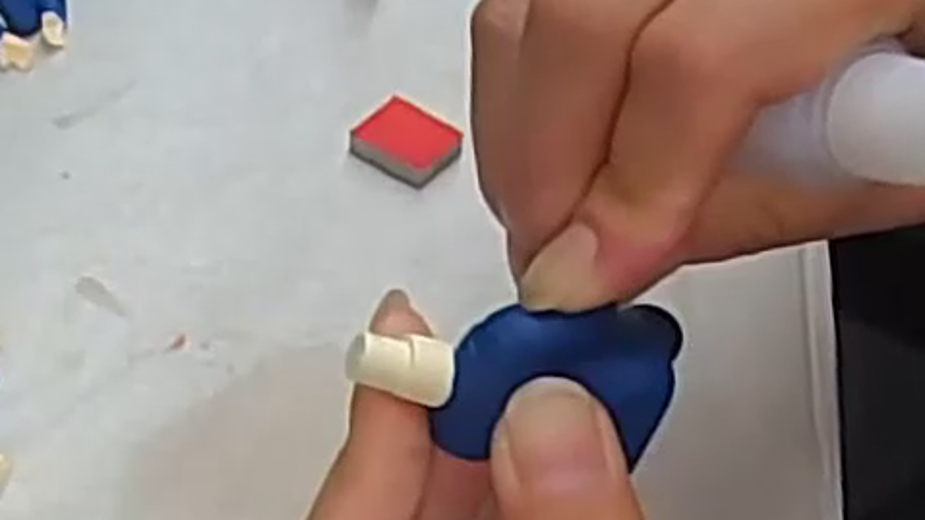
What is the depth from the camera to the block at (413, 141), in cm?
32.7
